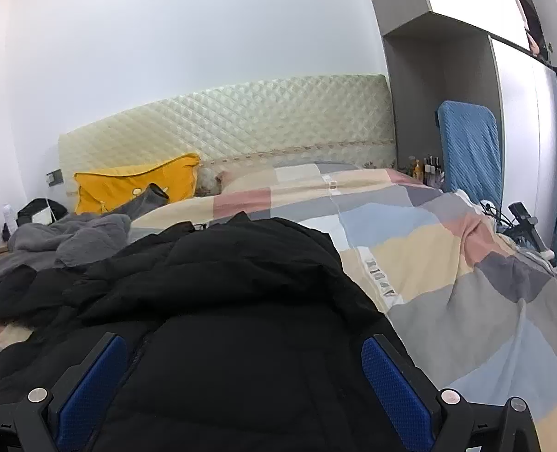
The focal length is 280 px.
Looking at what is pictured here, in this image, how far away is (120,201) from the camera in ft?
3.67

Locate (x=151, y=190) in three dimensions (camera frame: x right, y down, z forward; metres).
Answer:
(-0.485, -0.144, 1.011)

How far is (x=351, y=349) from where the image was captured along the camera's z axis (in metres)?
0.28

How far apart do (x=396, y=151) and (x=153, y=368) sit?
1.45 metres

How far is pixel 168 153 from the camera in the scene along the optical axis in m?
1.24

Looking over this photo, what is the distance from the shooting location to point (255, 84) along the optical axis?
1.20 meters

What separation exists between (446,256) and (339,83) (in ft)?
3.41

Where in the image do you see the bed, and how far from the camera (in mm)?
[474, 296], 361 mm

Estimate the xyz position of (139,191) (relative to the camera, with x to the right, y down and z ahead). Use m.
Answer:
(-0.597, -0.161, 1.125)

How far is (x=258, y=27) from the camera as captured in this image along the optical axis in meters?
1.17

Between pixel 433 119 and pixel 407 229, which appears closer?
pixel 407 229

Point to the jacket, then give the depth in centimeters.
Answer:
[235, 296], 33.9 centimeters

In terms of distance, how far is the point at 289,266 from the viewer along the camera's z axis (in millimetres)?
349

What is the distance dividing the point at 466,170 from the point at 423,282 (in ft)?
2.67

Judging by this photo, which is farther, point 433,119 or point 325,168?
point 433,119

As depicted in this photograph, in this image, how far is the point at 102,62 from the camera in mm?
1128

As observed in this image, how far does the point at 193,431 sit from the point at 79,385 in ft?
0.48

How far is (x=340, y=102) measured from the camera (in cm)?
124.6

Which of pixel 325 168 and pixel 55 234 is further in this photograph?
pixel 325 168

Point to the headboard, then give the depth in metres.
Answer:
[243,126], 1.243 metres
